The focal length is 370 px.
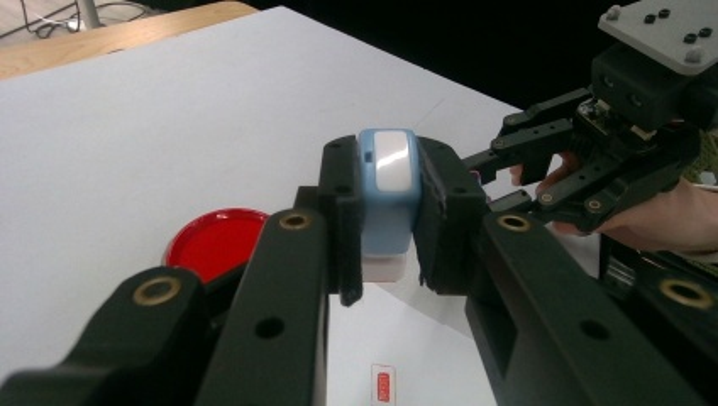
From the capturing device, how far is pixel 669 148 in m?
0.19

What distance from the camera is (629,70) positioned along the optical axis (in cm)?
18.0

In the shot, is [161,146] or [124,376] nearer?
[124,376]

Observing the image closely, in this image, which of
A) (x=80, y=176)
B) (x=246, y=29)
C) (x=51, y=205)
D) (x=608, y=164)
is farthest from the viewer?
(x=246, y=29)

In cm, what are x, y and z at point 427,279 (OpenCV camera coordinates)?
(1.7, 1.9, 9.3)

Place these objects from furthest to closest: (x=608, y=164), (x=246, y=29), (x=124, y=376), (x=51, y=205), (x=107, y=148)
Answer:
(x=246, y=29) → (x=107, y=148) → (x=51, y=205) → (x=608, y=164) → (x=124, y=376)

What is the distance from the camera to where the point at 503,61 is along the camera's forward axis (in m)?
0.84

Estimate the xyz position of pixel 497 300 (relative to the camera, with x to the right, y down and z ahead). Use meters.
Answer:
(0.029, 0.021, 0.077)

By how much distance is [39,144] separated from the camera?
266 mm

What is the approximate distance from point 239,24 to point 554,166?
423 millimetres

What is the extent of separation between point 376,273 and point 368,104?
31.4 centimetres

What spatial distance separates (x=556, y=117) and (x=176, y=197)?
0.852 feet

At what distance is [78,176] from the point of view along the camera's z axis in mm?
253

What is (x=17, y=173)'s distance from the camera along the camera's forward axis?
0.805ft

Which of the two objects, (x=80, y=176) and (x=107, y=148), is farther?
(x=107, y=148)

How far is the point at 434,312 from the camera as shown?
23.5cm

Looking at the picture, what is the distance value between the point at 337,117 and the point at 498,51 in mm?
634

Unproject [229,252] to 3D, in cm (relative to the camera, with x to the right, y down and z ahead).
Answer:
(-7.8, 3.0, 22.1)

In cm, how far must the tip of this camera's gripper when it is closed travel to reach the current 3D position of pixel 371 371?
13.4

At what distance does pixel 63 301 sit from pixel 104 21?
205.1cm

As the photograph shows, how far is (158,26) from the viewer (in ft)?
1.55

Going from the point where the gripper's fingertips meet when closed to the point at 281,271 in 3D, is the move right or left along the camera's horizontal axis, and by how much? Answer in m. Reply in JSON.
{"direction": "left", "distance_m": 0.018}

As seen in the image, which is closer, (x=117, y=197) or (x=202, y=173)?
(x=117, y=197)

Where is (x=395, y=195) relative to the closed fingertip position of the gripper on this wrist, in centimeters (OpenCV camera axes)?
(0.5, 0.3, -1.1)

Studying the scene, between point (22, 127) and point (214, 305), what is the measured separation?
0.31 m

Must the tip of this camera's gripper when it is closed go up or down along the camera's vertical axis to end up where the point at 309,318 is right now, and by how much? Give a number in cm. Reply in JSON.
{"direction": "down", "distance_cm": 2.2}

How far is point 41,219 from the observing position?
225 millimetres
